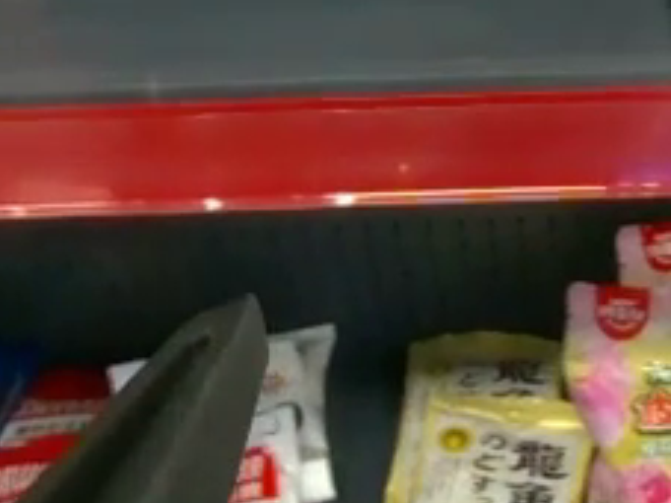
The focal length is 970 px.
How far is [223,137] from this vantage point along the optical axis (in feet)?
1.240

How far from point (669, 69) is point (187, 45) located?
0.190 meters

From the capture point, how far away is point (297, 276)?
841mm

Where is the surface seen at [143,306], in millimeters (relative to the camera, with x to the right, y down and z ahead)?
(-155, 49, 887)

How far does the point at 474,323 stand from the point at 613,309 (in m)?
0.259

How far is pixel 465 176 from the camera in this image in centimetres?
36.4

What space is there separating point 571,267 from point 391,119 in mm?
472

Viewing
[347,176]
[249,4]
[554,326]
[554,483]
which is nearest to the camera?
[347,176]

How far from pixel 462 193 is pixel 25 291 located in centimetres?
60.7

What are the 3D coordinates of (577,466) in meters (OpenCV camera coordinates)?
(0.182, 0.161, 0.707)

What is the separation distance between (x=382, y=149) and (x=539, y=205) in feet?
1.376

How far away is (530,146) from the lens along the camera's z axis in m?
0.356

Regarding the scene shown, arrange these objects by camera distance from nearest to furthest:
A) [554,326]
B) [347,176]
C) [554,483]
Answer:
1. [347,176]
2. [554,483]
3. [554,326]

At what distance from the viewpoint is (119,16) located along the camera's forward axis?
17.73 inches

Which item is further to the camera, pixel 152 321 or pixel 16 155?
pixel 152 321

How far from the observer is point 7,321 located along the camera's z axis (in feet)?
3.011

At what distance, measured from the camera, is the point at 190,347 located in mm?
116

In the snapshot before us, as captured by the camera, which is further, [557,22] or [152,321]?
[152,321]

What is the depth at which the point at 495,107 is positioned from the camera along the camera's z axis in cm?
35.5

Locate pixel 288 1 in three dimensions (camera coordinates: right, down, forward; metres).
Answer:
(-0.016, -0.104, 0.442)

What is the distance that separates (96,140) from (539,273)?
49.0cm

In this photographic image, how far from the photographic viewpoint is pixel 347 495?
2.448 feet
